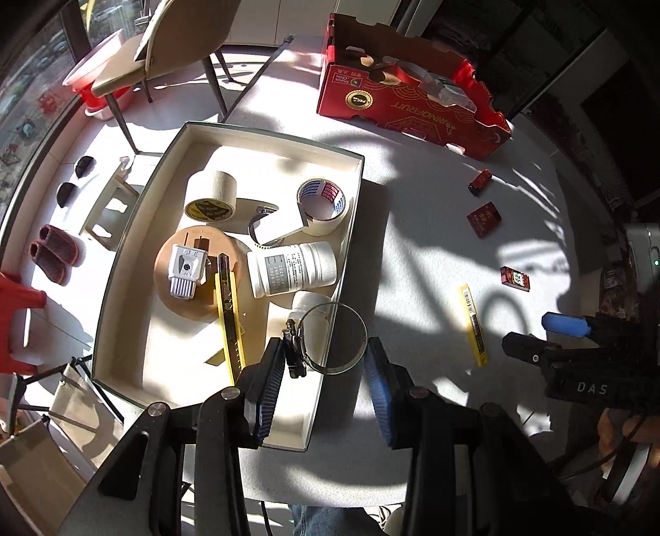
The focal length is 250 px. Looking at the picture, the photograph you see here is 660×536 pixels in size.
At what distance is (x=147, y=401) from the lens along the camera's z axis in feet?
0.55

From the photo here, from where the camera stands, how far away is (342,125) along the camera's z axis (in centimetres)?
29.3

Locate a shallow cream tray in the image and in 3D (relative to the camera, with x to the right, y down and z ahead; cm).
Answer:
(231, 136), at (-10.2, -16.0, 23.5)

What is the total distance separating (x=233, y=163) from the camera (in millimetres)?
246

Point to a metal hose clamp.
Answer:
[334, 340]

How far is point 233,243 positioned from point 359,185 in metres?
0.13

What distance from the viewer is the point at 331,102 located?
26.6 centimetres

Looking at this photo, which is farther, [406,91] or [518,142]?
[518,142]

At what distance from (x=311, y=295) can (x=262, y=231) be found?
0.248ft

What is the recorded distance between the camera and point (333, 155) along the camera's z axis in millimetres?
246

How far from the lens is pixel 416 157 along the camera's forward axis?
1.004ft

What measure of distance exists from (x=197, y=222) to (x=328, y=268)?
0.14m

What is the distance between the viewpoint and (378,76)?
33.5cm

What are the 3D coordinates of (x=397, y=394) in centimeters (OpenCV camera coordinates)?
(2.4, 3.7, 7.4)

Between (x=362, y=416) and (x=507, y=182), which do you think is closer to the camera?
(x=362, y=416)

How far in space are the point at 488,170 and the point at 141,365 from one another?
0.54m

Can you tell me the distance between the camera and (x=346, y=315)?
23.9 centimetres

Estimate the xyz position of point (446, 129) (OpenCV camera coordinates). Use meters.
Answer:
(0.176, -0.219, 0.286)

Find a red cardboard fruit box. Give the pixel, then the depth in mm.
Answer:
(413,107), 259 mm

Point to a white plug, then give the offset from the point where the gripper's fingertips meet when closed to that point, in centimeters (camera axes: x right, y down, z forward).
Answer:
(186, 268), offset (-11.1, -4.5, 5.3)

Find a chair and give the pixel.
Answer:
(173, 50)

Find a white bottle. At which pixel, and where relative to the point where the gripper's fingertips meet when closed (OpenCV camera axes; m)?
[293,270], offset (-0.023, -0.043, 0.064)

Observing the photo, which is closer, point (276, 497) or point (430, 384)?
point (276, 497)
